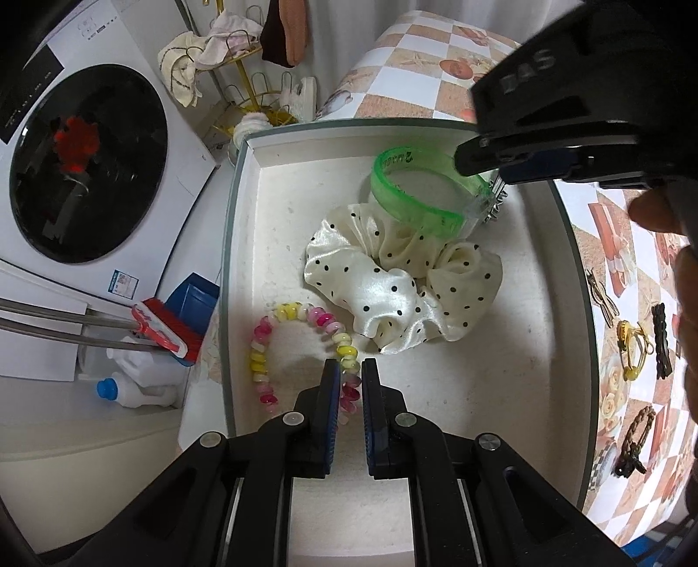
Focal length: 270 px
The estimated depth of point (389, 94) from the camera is 19.5 cm.
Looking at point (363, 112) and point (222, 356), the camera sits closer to point (222, 356).
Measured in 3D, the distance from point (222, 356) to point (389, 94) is 24.9 cm.
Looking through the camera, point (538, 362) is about 14.1 cm away.
